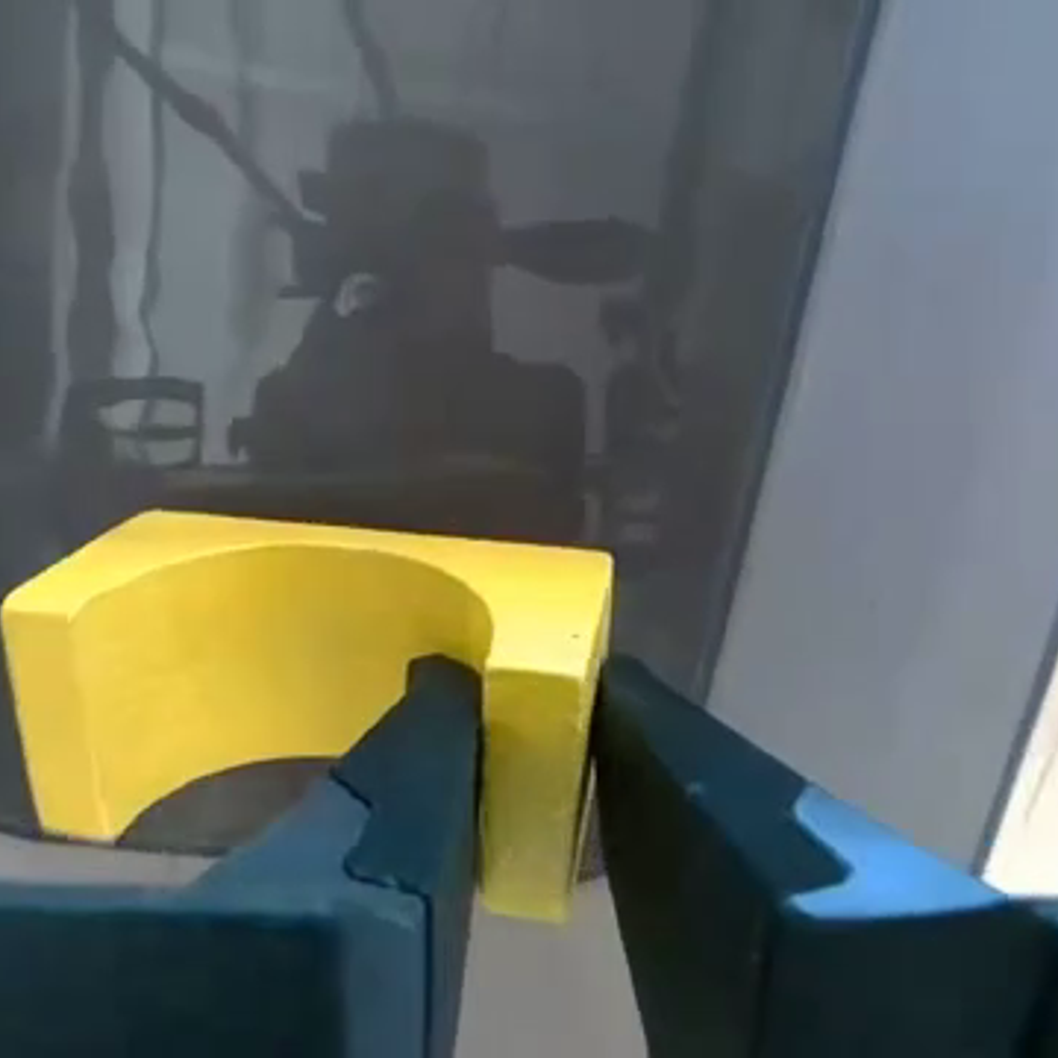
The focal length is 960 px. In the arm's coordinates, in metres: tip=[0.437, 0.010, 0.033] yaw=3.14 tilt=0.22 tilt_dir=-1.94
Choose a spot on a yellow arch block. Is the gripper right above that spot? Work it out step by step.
Yellow arch block: at (274, 683)
Spot straight below the gripper: (540, 704)
Offset right in the picture ≈ -0.032 m
Offset up in the picture ≈ -0.001 m
Picture right, in the arm's axes = (cos(yaw), sin(yaw)) = (cos(3.14), sin(3.14)) = (-1.000, 0.002)
Picture up, in the arm's axes = (-sin(yaw), cos(yaw)) = (-0.002, -1.000)
Move = offset right × picture right + offset up × picture up = -0.032 × (-1.000, 0.002) + (-0.001) × (-0.002, -1.000) = (0.032, 0.001) m
Goal = tip + move = (0.437, 0.010) + (0.032, 0.001) = (0.469, 0.011) m
Distance to move = √(0.032² + 0.001²) = 0.032 m
Lined up (within 0.02 m)? 0.032 ≥ 0.02, so no
